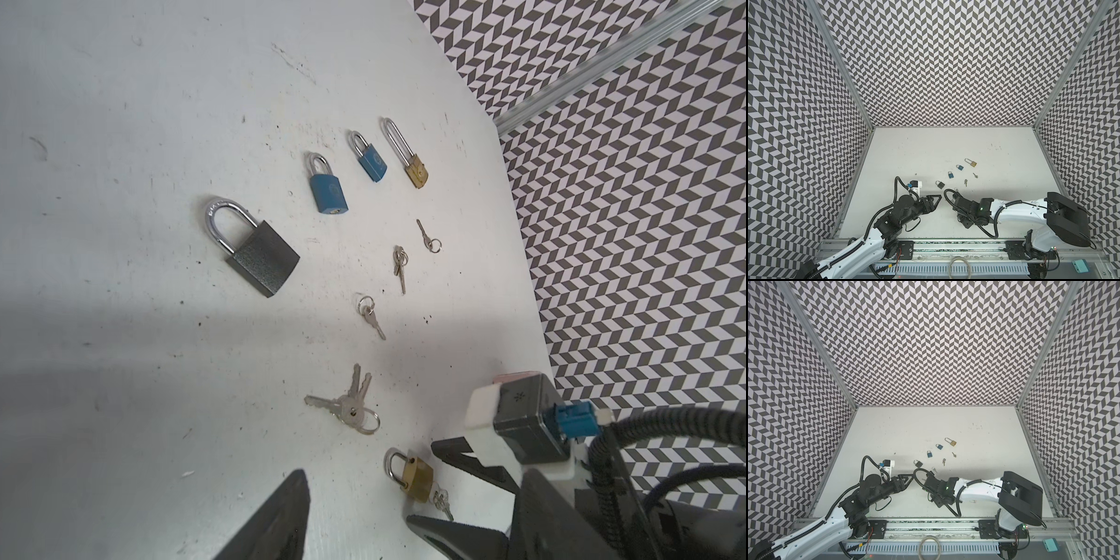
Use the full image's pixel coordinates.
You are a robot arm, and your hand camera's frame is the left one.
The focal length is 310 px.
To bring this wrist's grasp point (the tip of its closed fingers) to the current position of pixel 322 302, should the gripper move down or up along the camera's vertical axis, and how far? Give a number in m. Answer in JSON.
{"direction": "up", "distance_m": 0.043}

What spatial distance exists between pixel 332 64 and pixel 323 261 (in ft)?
0.629

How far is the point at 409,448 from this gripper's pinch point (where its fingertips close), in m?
0.166

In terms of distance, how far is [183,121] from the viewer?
0.615 feet

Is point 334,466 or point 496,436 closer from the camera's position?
point 496,436

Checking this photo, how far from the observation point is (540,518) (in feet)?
0.223

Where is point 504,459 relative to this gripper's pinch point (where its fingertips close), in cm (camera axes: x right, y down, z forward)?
(5.7, 2.8, 6.0)

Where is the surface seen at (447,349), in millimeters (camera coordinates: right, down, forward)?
(82, 71, 324)

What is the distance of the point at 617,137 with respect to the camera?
0.638m

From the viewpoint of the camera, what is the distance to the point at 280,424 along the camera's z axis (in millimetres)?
173

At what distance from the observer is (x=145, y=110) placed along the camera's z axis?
17.5 centimetres

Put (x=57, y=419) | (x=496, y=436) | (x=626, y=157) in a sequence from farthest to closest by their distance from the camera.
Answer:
(x=626, y=157) → (x=496, y=436) → (x=57, y=419)

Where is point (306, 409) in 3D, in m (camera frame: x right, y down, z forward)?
(-0.039, 0.073, 0.187)

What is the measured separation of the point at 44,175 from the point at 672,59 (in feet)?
3.034

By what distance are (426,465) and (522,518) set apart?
0.174 meters

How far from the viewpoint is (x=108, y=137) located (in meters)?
0.160

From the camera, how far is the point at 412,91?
17.18 inches

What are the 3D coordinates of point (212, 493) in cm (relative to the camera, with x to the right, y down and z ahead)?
(-7.1, 8.9, 14.1)

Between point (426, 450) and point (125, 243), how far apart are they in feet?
0.774

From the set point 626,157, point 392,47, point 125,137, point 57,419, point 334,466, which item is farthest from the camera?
point 626,157

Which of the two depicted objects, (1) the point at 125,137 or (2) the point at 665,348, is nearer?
(1) the point at 125,137

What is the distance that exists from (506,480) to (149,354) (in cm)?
20.9

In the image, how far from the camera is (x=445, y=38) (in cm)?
59.2

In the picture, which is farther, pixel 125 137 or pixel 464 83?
pixel 464 83

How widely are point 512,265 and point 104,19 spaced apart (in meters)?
0.575

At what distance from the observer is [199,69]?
0.205 m

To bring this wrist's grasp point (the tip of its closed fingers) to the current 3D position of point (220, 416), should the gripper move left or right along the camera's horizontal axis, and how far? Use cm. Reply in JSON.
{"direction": "left", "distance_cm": 8.2}
